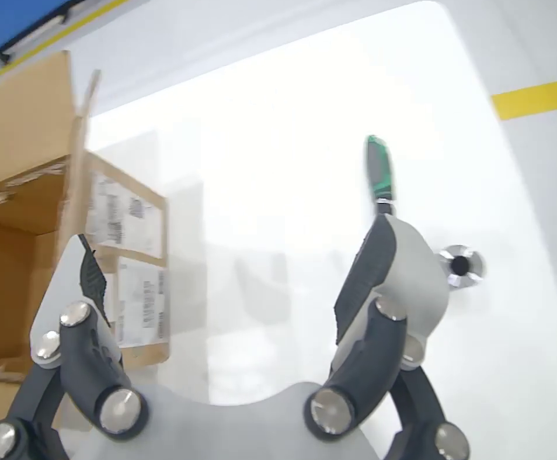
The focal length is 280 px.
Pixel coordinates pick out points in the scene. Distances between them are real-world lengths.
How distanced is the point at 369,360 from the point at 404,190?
31.1cm

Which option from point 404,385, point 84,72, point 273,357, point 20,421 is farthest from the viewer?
point 84,72

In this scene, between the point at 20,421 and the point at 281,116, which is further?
the point at 281,116

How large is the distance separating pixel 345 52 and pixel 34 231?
61.2 cm

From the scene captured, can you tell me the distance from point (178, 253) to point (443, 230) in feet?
1.10

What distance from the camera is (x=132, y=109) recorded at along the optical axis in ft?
1.68

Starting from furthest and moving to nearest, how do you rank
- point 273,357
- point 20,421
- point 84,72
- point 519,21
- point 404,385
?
point 84,72, point 519,21, point 273,357, point 404,385, point 20,421

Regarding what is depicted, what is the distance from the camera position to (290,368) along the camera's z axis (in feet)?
1.10

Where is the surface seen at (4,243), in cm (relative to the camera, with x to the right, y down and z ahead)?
(-46.9, 2.9, 41.8)

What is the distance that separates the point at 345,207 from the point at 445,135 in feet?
0.49

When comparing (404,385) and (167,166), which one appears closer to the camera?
(404,385)

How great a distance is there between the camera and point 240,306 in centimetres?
36.4

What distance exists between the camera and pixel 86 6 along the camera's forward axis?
180.0cm

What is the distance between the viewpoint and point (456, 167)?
34.3 centimetres

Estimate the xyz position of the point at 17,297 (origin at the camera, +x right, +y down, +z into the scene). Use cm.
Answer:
(-44.5, 12.1, 42.6)

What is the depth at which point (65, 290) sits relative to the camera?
82 millimetres

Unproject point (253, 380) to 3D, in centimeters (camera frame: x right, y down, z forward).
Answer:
(-3.2, 17.7, 34.1)

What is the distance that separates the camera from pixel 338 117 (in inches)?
15.42

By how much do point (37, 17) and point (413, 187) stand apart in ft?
9.46

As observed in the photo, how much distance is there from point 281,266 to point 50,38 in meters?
2.77

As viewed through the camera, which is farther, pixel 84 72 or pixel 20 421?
pixel 84 72

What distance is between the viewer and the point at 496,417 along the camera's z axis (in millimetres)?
286

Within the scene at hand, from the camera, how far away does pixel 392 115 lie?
14.76 inches
